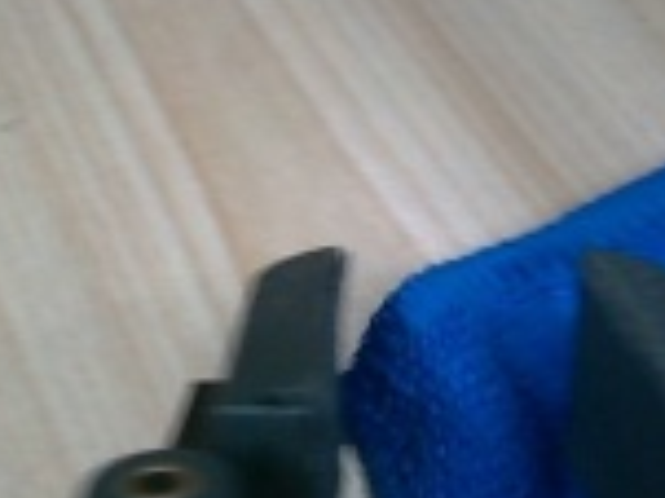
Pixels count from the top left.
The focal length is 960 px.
Find the distance between pixel (521, 249) and the camera.
A: 0.067 meters
B: 0.116 meters
=> B
Need the farther of pixel (68, 398) and pixel (306, 288) from the camera.
A: pixel (306, 288)
B: pixel (68, 398)
=> B
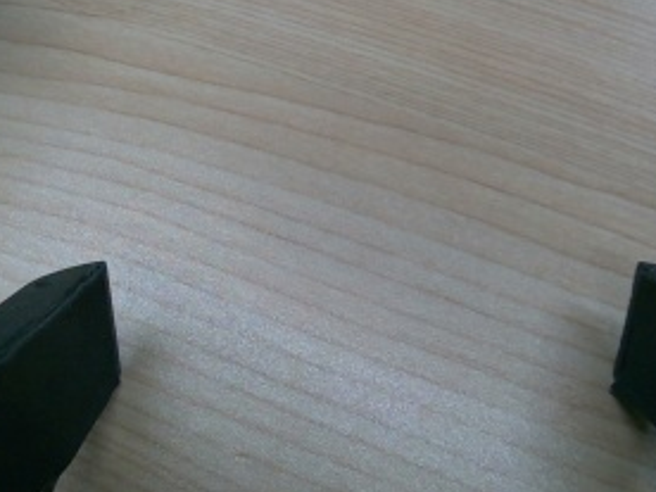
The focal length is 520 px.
Find the distance between pixel (417, 471) and the camera.
A: 0.089 meters
B: 0.144 meters
=> A
Need the farther of pixel (98, 352) and pixel (364, 386) from the camera.
A: pixel (364, 386)
B: pixel (98, 352)
=> A
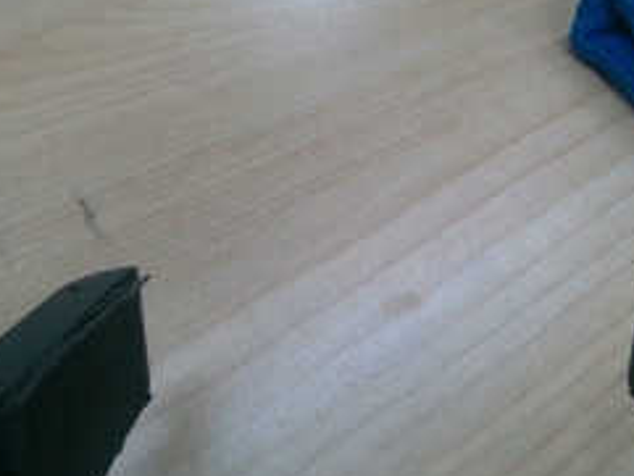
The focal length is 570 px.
Find the distance between pixel (406, 3) and the camera.
A: 1.968 meters
B: 0.409 meters
C: 0.897 meters
D: 0.186 meters
=> D
Need the farther of pixel (380, 235) and pixel (180, 48) from the camera.
A: pixel (380, 235)
B: pixel (180, 48)
=> B
